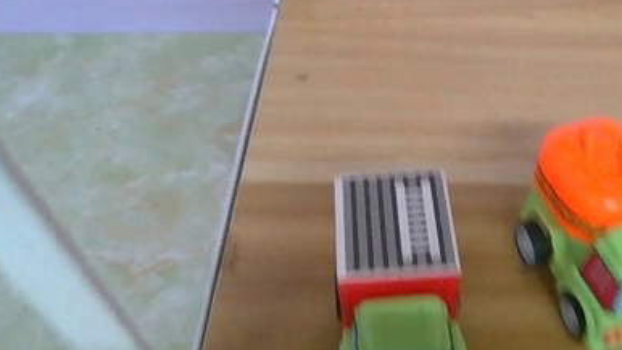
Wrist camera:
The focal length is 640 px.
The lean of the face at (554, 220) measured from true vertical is 0 deg.
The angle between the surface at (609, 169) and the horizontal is 4 deg.
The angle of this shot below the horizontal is 48 deg.
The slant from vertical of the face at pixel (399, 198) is 90 deg.
